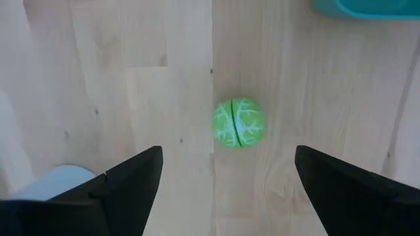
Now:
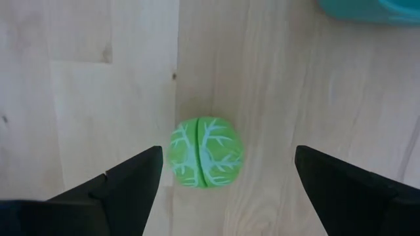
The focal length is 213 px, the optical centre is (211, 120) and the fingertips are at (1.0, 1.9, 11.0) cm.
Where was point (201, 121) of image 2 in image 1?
[234, 101]
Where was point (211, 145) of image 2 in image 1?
[243, 116]
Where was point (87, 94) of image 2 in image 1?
[151, 89]
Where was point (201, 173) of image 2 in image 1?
[237, 136]
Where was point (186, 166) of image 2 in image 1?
[226, 132]
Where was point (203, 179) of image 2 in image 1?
[238, 140]
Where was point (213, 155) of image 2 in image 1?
[245, 123]
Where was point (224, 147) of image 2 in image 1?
[252, 117]
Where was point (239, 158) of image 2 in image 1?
[263, 125]
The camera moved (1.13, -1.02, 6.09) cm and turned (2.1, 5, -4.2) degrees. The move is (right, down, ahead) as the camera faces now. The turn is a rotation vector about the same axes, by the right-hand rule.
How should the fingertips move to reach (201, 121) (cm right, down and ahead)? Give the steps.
Same point in image 1: (234, 101)
Lens distortion: small
Corrected for the turn = (234, 101) rotated by (-2.1, -5, 4.2) degrees = (216, 110)
Parallax in x = 216 - 201 = 15 px
Pixels from centre = 216 - 211 = 5 px
Depth = (focal length · move right - pixels from centre · move ahead) / parallax = (213 · 1.13 - 5 · 6.09) / 15 = (240.69 - 30.45) / 15 = 210.24 / 15 = 14.0 cm
Right of the camera = (x - centre x) · depth / focal length = (201 - 211) · 14.0 / 213 = -0.7 cm
Down from the camera = (y - centre y) · depth / focal length = (121 - 120) · 14.0 / 213 = 0.1 cm
Offset = (right, down, depth) - fingertips = (-0.7, 0.1, 14.0) - (1.0, 1.9, 11.0) = (-1.7, -1.8, 3.0) cm
Is that point where the fingertips would close? no
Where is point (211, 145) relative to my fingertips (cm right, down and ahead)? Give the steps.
Same point in image 1: (243, 116)
Lens distortion: small
Corrected for the turn = (243, 116) rotated by (-2.1, -5, 4.2) degrees = (224, 125)
Parallax in y = 125 - 145 = -20 px
Pixels from centre = 125 - 120 = 5 px
Depth = (focal length · move down - pixels from centre · move ahead) / parallax = (213 · (-1.02) - 5 · 6.09) / (-20) = (-217.26 - 30.45) / (-20) = -247.71 / (-20) = 12.4 cm
Right of the camera = (x - centre x) · depth / focal length = (211 - 211) · 12.4 / 213 = 0.0 cm
Down from the camera = (y - centre y) · depth / focal length = (145 - 120) · 12.4 / 213 = 1.5 cm
Offset = (right, down, depth) - fingertips = (0.0, 1.5, 12.4) - (1.0, 1.9, 11.0) = (-1.0, -0.4, 1.4) cm
Is that point where the fingertips would close? maybe
